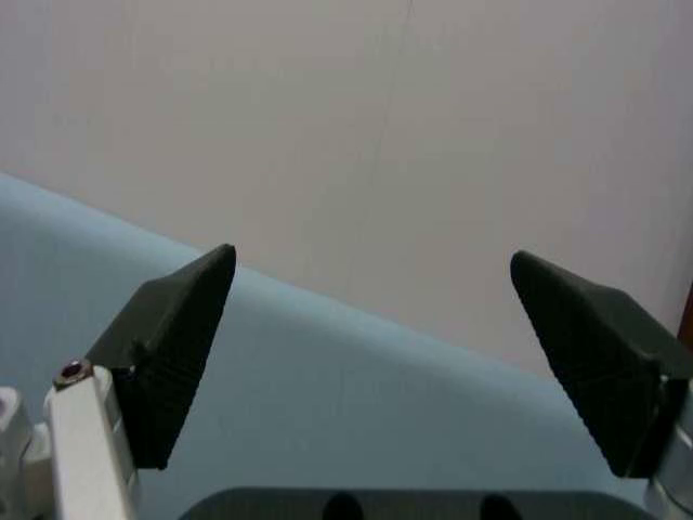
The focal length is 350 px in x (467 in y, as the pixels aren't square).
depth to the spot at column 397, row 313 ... 72.4 centimeters
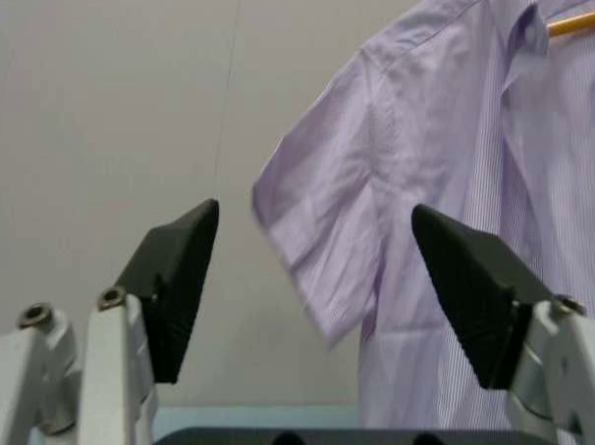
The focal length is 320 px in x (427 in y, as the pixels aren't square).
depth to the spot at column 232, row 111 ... 65.7 centimeters
